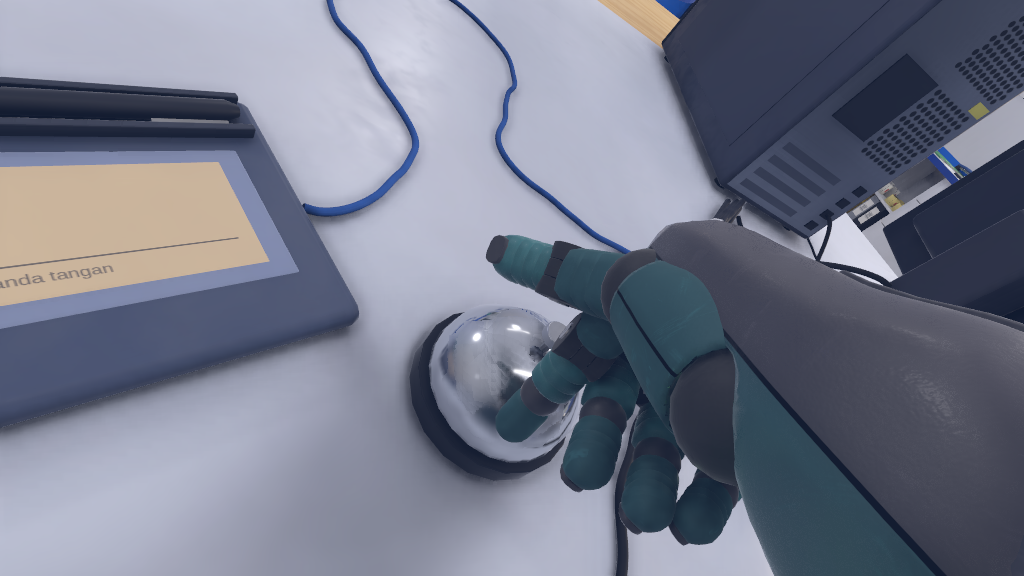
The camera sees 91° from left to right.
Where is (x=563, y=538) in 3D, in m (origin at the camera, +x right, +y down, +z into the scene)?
(0.024, 0.118, 0.236)

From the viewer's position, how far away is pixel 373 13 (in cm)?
41.9

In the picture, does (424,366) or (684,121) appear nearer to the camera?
(424,366)

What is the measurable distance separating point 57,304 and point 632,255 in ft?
0.609

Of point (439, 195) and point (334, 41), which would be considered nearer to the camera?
point (439, 195)

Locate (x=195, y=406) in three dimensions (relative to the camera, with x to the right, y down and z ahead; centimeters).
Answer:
(-11.6, 4.3, 18.4)

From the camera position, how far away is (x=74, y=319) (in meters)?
0.167

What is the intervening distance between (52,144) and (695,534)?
263 mm

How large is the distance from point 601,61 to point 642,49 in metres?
0.208

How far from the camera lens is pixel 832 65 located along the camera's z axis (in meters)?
0.541

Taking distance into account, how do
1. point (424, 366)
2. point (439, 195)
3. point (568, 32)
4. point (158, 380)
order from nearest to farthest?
point (158, 380)
point (424, 366)
point (439, 195)
point (568, 32)

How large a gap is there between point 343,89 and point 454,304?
174mm

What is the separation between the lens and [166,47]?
0.275 metres

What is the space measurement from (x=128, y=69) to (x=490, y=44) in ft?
1.120

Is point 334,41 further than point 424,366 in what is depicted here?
Yes

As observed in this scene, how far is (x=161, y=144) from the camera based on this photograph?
222 mm

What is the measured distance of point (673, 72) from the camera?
82.4 centimetres

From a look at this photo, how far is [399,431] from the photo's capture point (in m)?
0.222

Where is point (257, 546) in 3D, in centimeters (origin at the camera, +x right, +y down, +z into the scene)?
(-8.6, 8.8, 17.0)

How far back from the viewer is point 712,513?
12.7 cm

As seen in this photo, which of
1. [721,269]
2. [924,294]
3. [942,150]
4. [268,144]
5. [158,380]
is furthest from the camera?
[942,150]

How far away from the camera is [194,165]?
0.225m

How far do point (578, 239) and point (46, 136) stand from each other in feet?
1.004
